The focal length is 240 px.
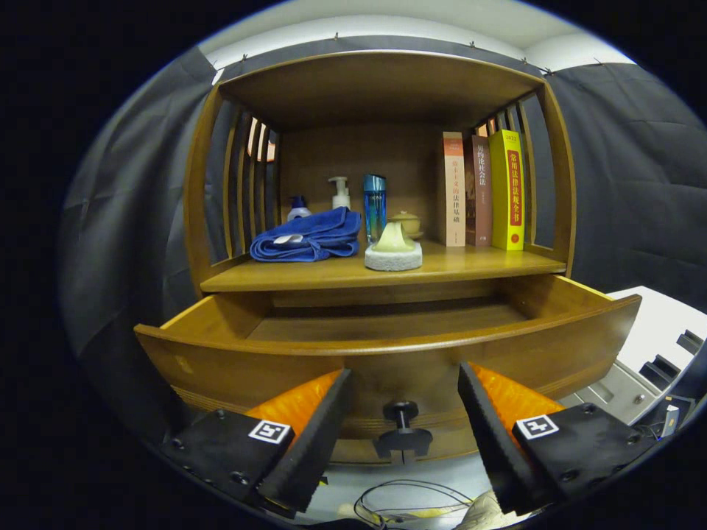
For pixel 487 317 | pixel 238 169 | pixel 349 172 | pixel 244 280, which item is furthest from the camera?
pixel 349 172

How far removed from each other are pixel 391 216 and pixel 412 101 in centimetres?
32.9

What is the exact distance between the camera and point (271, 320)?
0.42 m

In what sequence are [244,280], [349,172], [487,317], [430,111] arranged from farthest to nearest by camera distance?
[349,172]
[430,111]
[487,317]
[244,280]

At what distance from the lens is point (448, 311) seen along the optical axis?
39.4 centimetres

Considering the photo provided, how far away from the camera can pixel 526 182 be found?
329 mm

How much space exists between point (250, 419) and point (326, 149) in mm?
637

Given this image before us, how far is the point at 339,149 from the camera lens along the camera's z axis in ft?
1.82

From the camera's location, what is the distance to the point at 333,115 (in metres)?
0.47

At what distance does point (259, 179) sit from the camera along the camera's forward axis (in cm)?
47.5

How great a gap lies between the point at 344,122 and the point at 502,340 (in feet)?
2.08

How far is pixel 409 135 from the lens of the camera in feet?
1.75

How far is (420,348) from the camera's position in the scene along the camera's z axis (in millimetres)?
128

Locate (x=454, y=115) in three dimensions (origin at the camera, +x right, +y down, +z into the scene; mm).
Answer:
(217, -427, 438)

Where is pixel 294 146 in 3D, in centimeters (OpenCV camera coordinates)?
(-17.2, -35.8, 55.9)

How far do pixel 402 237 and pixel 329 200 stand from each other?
0.34 meters

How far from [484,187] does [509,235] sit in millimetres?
123

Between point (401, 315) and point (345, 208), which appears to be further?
point (345, 208)

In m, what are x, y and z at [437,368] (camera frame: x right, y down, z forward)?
(0.049, 0.074, 0.130)

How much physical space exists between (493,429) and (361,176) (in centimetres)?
60.7

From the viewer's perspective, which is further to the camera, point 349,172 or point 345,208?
point 349,172

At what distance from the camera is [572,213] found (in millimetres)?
220

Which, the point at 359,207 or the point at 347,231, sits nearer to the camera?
the point at 347,231
